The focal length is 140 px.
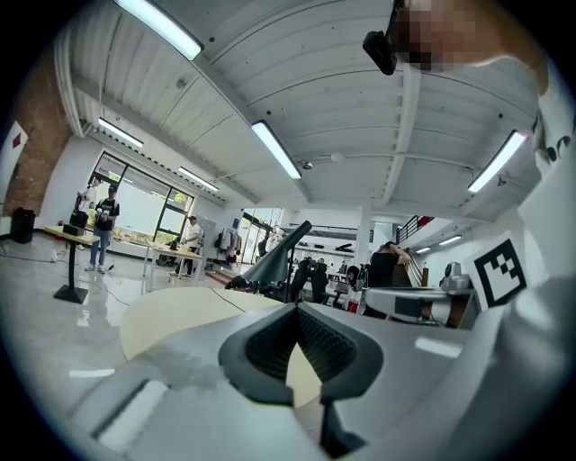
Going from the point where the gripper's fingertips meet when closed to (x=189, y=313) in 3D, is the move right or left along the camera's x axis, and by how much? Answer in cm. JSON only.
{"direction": "left", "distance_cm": 45.6}

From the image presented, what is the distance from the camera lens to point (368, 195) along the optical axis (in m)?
2.512

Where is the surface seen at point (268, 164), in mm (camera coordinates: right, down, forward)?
(-399, -1246, 2257)

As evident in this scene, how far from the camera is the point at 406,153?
45.39 inches

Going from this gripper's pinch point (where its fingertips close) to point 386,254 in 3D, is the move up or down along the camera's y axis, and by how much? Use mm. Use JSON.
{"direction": "down", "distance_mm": 196}

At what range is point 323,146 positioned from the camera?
5.329ft

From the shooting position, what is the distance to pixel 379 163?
163.2 centimetres

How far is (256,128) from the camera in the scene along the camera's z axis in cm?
119.4

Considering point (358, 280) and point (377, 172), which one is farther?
point (377, 172)

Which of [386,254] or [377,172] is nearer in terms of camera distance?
[386,254]

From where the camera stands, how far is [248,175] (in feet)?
8.846

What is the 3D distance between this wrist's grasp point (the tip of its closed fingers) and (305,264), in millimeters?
1869

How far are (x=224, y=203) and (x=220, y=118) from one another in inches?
126.14

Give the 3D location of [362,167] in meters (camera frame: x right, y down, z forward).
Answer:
(1.095, -1.014, 1.826)

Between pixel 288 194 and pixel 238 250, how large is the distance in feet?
9.002

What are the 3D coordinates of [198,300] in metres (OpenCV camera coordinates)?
(-0.502, 0.362, 0.611)

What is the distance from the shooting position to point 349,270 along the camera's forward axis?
69.64 inches

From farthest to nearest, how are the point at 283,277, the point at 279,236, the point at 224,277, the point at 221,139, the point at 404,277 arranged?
the point at 404,277 → the point at 224,277 → the point at 279,236 → the point at 221,139 → the point at 283,277

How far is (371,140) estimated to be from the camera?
4.306ft

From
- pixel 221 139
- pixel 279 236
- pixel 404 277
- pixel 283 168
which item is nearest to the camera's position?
pixel 221 139

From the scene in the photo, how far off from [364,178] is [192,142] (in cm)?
307.0

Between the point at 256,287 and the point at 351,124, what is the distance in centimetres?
255.5

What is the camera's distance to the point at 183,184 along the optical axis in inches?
122.43

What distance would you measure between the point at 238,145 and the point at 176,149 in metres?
1.243

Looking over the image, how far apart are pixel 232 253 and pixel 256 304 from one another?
4163mm

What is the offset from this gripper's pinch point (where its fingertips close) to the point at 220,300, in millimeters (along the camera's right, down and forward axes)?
(-427, 340, 593)

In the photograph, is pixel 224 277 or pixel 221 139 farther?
pixel 224 277
